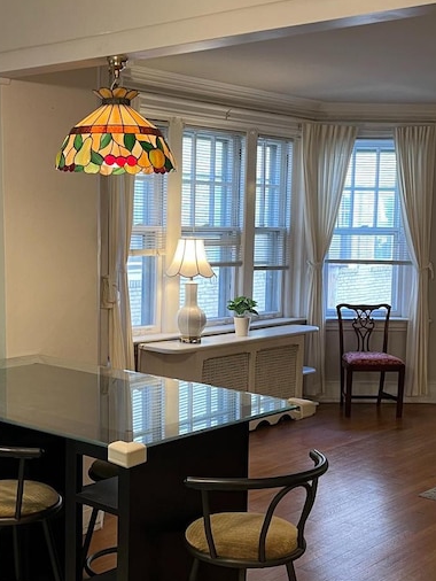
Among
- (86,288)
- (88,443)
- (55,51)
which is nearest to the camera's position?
(88,443)

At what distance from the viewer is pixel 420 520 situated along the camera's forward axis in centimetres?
462

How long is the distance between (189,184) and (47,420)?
12.1 feet

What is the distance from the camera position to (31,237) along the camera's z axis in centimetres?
397

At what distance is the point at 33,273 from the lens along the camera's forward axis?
399 centimetres

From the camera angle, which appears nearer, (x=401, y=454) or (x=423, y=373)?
(x=401, y=454)

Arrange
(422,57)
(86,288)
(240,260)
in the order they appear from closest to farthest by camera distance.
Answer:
(86,288), (422,57), (240,260)

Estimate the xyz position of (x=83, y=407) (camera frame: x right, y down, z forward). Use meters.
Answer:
(-0.47, 0.41, 2.94)

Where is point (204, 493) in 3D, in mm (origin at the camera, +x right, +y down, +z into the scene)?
(-39, 592, 2466)

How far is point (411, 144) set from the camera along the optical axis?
732cm

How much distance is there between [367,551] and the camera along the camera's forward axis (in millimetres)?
4147

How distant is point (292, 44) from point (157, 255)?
70.3 inches

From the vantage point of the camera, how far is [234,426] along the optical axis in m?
3.03

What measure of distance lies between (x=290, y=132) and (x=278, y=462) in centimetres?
284

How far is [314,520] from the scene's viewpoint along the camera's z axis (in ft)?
14.9

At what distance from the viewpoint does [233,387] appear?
619 cm

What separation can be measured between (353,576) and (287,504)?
0.99 meters

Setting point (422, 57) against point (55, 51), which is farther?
point (422, 57)

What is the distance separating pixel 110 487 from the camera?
2876 mm

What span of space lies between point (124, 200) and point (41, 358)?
1724mm

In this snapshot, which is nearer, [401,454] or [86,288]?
[86,288]

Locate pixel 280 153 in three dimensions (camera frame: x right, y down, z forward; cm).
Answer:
(52, -114, 714)

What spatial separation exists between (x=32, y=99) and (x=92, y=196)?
22.0 inches
